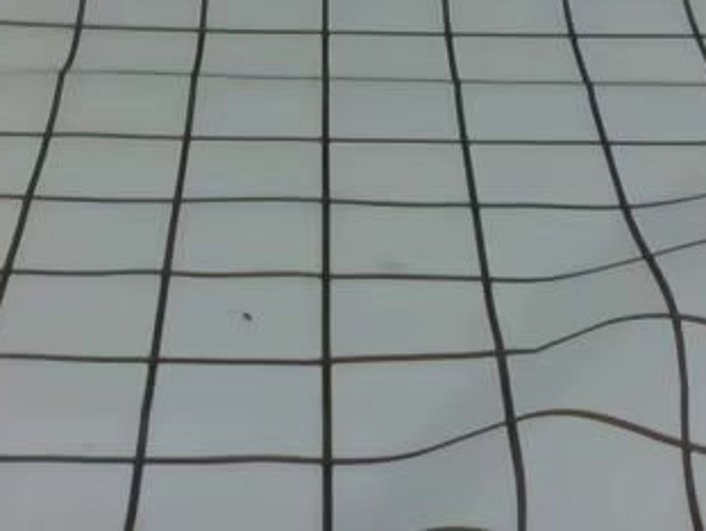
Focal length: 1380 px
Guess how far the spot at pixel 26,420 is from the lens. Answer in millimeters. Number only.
354
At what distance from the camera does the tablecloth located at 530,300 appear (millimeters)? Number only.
405
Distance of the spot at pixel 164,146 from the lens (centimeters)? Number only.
46.0
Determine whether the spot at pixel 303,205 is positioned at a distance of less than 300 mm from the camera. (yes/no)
No
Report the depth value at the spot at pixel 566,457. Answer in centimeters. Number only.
35.4
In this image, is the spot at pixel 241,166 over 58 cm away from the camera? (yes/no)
No
